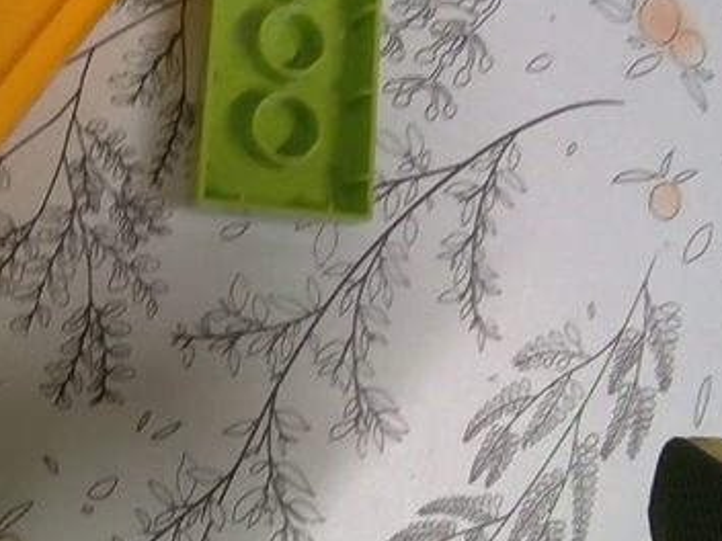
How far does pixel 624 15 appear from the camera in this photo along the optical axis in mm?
183

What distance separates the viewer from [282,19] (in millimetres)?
142

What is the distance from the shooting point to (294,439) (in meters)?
0.149

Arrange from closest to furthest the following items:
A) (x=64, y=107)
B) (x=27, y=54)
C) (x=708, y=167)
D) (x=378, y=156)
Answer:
1. (x=27, y=54)
2. (x=64, y=107)
3. (x=378, y=156)
4. (x=708, y=167)

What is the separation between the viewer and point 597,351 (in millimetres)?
175

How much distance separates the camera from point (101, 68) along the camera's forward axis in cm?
13.9

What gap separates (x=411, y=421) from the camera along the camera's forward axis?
6.24 inches

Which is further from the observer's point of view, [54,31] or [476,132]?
[476,132]

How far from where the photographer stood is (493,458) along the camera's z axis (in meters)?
0.164

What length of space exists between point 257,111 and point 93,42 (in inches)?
1.33

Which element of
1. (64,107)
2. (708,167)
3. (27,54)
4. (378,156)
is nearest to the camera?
(27,54)

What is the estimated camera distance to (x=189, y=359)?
14.3 centimetres

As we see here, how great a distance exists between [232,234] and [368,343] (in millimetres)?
33

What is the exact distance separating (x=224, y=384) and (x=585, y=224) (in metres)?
0.084

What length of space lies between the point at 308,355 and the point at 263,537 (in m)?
0.033

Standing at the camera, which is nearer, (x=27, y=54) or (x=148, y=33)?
(x=27, y=54)

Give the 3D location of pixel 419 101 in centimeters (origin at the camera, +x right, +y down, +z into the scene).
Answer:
(1.2, -3.5, 16.3)

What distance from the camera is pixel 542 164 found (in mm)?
173

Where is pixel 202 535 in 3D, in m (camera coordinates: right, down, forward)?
(-0.028, 0.046, 0.142)

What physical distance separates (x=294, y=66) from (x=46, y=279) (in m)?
0.058

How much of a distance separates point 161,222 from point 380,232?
4.3 centimetres

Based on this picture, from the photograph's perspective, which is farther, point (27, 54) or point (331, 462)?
point (331, 462)

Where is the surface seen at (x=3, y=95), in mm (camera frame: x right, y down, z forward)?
(-48, -23, 100)
